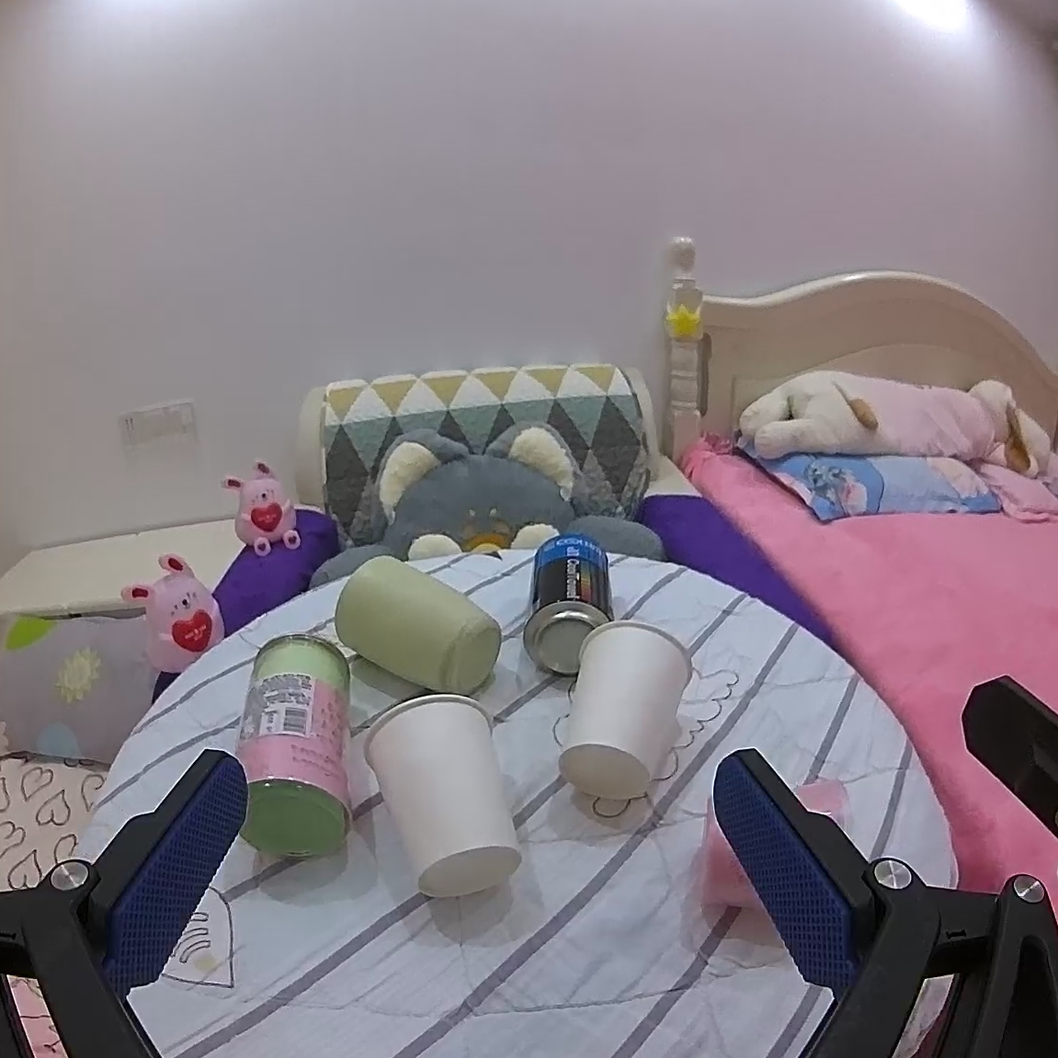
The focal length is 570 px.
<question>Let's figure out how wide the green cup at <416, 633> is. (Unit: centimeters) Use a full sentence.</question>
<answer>A grasp on the green cup at <416, 633> requires a jaw opening of about 7.3 centimeters.</answer>
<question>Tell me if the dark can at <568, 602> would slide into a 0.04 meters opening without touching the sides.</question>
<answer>No.</answer>
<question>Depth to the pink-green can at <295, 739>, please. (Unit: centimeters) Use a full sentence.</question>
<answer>The camera sees the pink-green can at <295, 739> at a depth of 27.3 centimeters.</answer>
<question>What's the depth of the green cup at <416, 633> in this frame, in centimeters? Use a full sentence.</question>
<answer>The green cup at <416, 633> lies at roughly 37.4 centimeters from the camera.</answer>
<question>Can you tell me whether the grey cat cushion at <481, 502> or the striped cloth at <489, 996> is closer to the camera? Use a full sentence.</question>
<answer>The grey cat cushion at <481, 502> and the striped cloth at <489, 996> differ in depth, and the closer of them is the striped cloth.</answer>
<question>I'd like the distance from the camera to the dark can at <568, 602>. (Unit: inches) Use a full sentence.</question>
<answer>The dark can at <568, 602> is at a depth of 14.8 inches.</answer>
